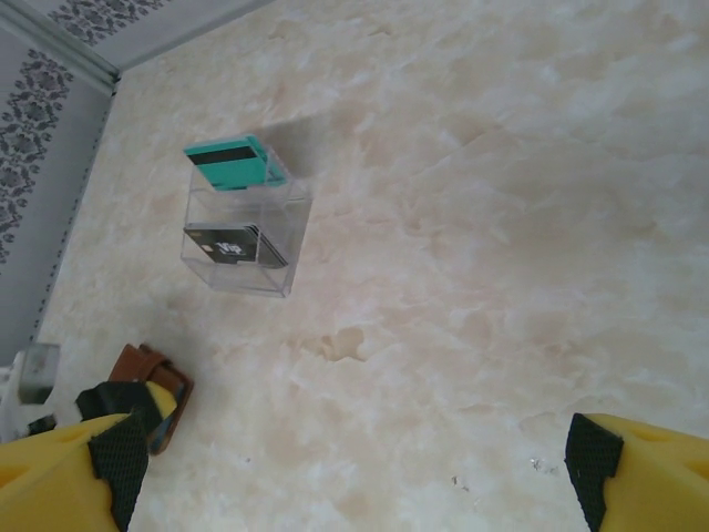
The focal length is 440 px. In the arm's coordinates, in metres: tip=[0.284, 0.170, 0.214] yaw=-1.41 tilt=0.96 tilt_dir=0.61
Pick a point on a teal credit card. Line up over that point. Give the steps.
Teal credit card: pixel (233, 163)
Going straight down, the gripper lands at: (539, 437)
Offset right in the image ~ -0.211 m
Offset up in the image ~ 0.233 m
Image right, in the arm's axes = (cos(yaw), sin(yaw)) = (cos(-1.41), sin(-1.41)) = (0.160, -0.987)
Image up, in the arm's axes = (-sin(yaw), cos(yaw)) = (0.987, 0.160)
Move = offset right * image right + offset up * image up = -0.211 * (0.160, -0.987) + 0.233 * (0.987, 0.160) = (0.196, 0.246) m
New position = tip + move = (0.284, 0.170) + (0.196, 0.246) = (0.480, 0.416) m
Length of the move = sqrt(0.196**2 + 0.246**2) = 0.315 m
Lined up before moving (within 0.02 m)? 0.315 >= 0.02, so no
